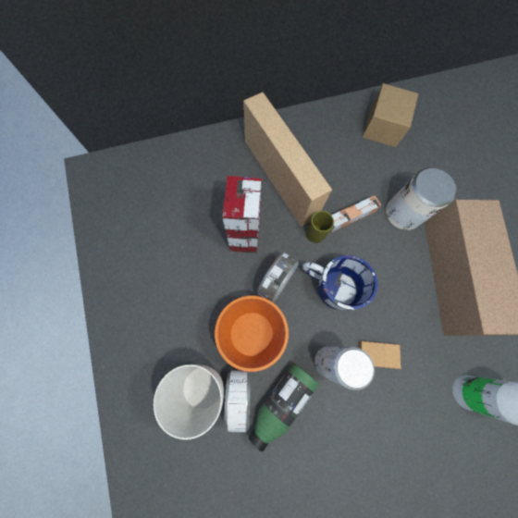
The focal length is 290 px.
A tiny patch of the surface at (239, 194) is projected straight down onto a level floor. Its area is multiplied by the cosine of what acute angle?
0°.
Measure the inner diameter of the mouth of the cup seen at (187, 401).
8.5 cm.
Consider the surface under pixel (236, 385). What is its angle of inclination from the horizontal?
37°.
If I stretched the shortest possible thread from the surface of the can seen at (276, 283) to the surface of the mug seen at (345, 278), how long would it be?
0.9 cm.
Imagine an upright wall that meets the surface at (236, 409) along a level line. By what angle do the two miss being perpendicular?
7°.
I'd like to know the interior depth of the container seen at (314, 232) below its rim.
6.1 cm.
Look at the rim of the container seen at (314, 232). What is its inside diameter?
3.6 cm.
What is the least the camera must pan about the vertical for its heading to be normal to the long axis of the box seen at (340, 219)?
26°.
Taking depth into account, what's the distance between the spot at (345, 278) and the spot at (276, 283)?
15.8 cm.
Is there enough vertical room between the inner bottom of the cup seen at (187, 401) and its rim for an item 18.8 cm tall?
No.
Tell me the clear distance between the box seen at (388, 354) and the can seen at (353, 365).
2.4 cm.
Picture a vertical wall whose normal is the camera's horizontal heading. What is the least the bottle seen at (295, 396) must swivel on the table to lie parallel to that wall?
51°.
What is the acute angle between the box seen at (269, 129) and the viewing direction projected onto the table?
34°.
